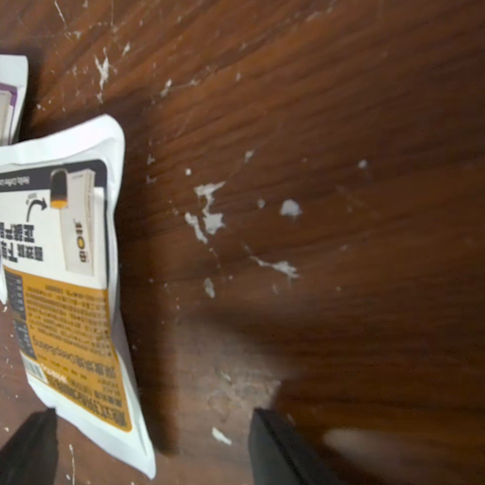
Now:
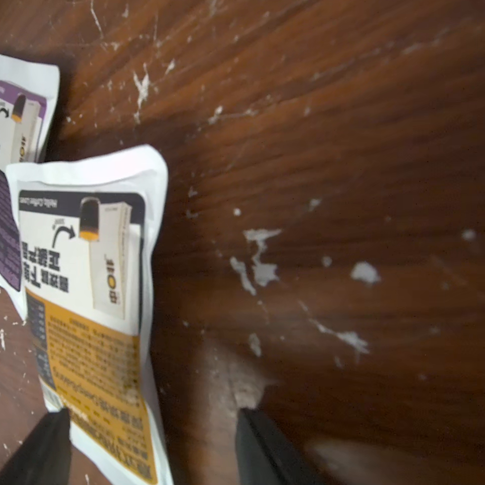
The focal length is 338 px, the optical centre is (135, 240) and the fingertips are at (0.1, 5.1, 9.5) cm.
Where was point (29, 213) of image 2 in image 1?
[4, 193]
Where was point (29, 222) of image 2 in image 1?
[5, 201]
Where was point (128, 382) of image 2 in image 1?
[100, 334]
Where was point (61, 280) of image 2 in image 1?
[35, 251]
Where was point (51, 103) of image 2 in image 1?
[21, 91]
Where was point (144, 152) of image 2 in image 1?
[104, 122]
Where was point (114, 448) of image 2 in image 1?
[91, 403]
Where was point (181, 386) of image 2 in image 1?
[150, 339]
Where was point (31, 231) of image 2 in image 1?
[6, 210]
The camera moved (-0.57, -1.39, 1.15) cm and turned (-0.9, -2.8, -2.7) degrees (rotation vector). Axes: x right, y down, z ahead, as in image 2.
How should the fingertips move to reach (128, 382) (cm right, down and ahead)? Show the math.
In image 1: (100, 334)
Lens distortion: small
Corrected for the turn = (100, 334) rotated by (0.9, 2.8, 2.7) degrees = (113, 327)
Disparity in y = 327 − 382 = -55 px
Pixels from centre = 327 − 240 = 87 px
Depth = (focal length × move down − pixels from centre × move ahead) / disparity = (338 × (-1.39) − 87 × 1.15) / (-55) = (-469.82 − 100.05) / (-55) = -569.87 / (-55) = 10.4 cm
Right of the camera ≈ -0.2 cm
Down from the camera ≈ 4.1 cm
Offset = (right, down, depth) − fingertips = (-0.2, 4.1, 10.4) − (0.1, 5.1, 9.5) = (-0.3, -1.0, 0.9) cm
Would the fingertips close on that exact spot? maybe
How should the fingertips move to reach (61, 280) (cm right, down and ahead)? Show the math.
In image 1: (35, 251)
Lens distortion: small
Corrected for the turn = (35, 251) rotated by (0.9, 2.8, 2.7) degrees = (52, 241)
Disparity in y = 241 − 280 = -39 px
Pixels from centre = 241 − 240 = 1 px
Depth = (focal length × move down − pixels from centre × move ahead) / disparity = (338 × (-1.39) − 1 × 1.15) / (-39) = (-469.82 − 1.15) / (-39) = -470.97 / (-39) = 12.1 cm
Right of the camera = (x − centre x) × depth / focal length = (61 − 135) × 12.1 / 338 = -2.6 cm
Down from the camera = (y − centre y) × depth / focal length = (280 − 240) × 12.1 / 338 = 1.4 cm
Offset = (right, down, depth) − fingertips = (-2.6, 1.4, 12.1) − (0.1, 5.1, 9.5) = (-2.7, -3.7, 2.6) cm
Would the fingertips close on that exact spot? no
